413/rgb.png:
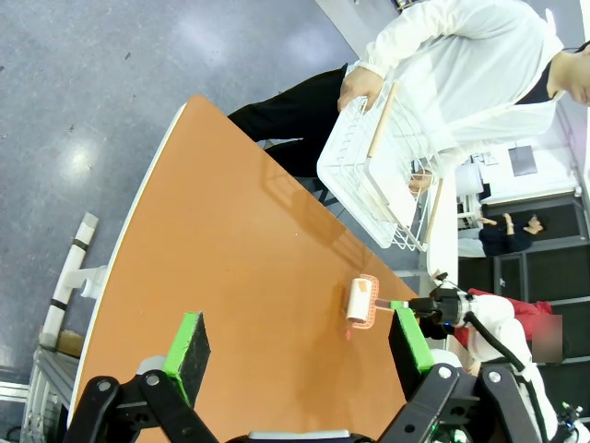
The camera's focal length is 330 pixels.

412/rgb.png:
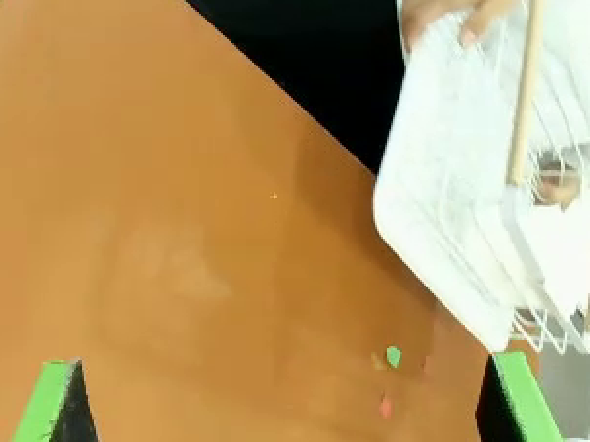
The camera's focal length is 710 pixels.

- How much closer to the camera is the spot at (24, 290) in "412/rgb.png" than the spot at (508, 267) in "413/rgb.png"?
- 2883mm.
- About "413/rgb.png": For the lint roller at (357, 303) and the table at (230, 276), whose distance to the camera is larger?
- The lint roller.
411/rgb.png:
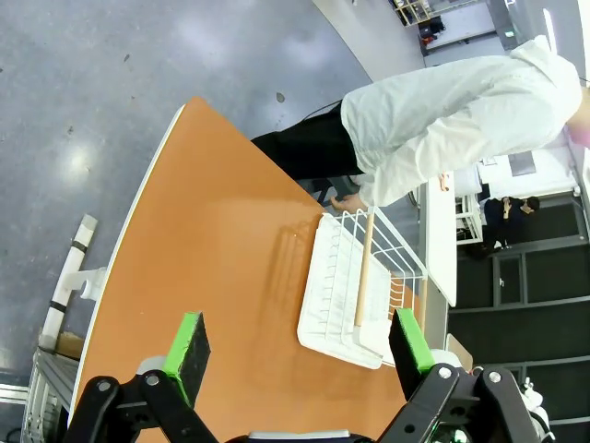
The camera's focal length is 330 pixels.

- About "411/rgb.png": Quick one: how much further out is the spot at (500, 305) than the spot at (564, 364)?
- 729mm.
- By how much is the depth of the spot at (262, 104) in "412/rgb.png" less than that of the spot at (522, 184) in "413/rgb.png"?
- 2834mm.
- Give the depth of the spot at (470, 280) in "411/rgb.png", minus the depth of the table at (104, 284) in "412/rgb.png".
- 3024mm.
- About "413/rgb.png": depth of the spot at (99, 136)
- 1024mm.
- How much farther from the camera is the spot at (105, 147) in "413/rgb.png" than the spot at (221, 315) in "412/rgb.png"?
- 427mm.
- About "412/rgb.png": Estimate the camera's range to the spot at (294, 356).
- 694mm.
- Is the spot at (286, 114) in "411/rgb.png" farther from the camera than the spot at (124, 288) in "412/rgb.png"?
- Yes.
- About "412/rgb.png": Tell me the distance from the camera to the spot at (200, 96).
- 621mm.
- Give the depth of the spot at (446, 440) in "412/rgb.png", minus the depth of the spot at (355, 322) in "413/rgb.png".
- 200mm.
